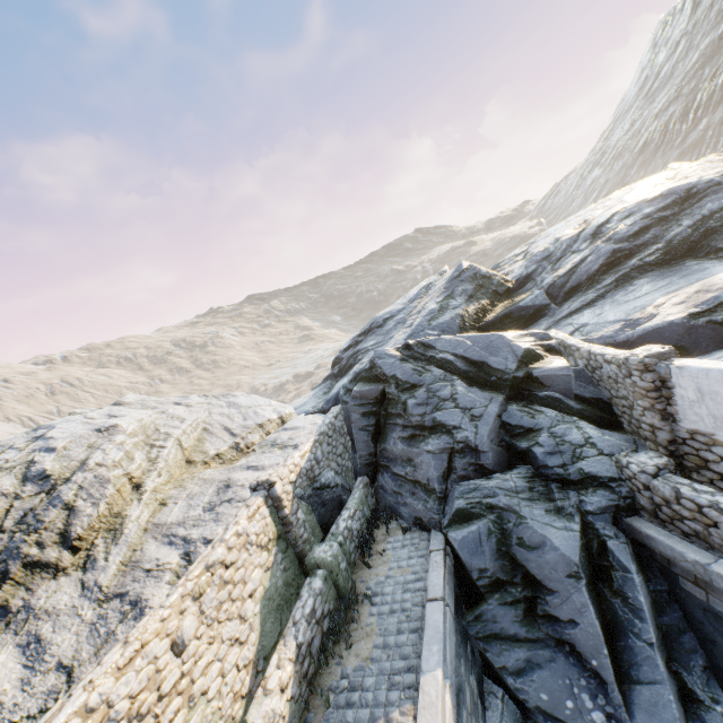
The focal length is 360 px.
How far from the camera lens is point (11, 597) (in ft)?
27.5

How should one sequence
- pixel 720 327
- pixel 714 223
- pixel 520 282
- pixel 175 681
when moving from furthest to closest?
1. pixel 520 282
2. pixel 714 223
3. pixel 720 327
4. pixel 175 681

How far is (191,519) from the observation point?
10.1 meters

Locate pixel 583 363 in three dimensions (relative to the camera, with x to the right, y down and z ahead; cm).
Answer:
(629, 5, 1025)

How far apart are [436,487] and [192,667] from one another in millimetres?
6157

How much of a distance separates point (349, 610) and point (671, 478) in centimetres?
711

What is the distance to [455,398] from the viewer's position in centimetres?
999

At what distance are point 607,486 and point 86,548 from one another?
42.5ft

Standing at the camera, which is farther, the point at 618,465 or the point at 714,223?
the point at 714,223

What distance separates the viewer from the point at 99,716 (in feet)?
14.3

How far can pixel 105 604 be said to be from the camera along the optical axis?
785cm

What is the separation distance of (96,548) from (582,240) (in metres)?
22.0

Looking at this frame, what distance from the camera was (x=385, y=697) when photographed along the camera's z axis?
5.98 meters

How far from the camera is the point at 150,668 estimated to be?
16.6 ft

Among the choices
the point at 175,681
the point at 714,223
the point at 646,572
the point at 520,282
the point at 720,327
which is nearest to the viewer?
the point at 175,681

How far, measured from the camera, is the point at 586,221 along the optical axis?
19.1m

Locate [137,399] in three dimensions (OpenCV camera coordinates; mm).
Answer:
(-12106, 2043, 19516)

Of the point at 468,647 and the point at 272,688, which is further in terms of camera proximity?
the point at 468,647

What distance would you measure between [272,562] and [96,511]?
19.9 feet

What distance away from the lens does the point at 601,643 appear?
6.87m

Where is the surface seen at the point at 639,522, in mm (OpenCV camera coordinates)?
(5714, 3303, 7418)

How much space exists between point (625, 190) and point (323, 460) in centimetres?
2093

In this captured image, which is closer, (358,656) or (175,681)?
(175,681)
